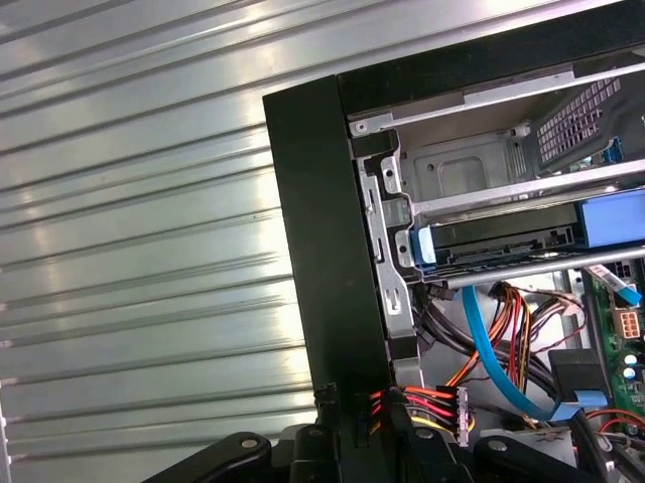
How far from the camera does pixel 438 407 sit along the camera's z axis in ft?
0.567

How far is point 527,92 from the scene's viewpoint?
0.169 metres

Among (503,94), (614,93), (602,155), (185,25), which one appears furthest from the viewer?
(185,25)

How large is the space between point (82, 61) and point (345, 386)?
1.366 feet

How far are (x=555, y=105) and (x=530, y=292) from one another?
0.139m

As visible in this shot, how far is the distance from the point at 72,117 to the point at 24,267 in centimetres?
16.3

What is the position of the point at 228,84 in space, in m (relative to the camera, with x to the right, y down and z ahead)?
(-0.088, -0.153, 0.373)

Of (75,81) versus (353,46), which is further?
(75,81)

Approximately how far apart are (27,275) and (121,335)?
124 mm

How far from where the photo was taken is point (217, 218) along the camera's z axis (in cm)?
37.4

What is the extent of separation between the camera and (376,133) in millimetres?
178

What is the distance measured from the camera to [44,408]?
1.332 feet

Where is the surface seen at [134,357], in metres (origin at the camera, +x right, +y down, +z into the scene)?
(-0.184, 0.109, 0.388)

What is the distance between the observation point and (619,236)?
171 millimetres

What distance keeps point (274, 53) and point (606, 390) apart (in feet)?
1.160

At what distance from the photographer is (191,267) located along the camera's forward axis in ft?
1.240

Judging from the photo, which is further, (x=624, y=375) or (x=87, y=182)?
(x=87, y=182)

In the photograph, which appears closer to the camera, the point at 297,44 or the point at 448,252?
the point at 448,252

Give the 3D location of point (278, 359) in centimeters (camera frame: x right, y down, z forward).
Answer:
(-4.0, 10.3, 36.2)

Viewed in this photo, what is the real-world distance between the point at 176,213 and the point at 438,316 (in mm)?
258

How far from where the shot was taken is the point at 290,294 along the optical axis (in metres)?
0.361

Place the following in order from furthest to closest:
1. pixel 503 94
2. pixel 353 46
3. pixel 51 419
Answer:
pixel 51 419 → pixel 353 46 → pixel 503 94

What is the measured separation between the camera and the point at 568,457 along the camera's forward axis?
26.2 cm
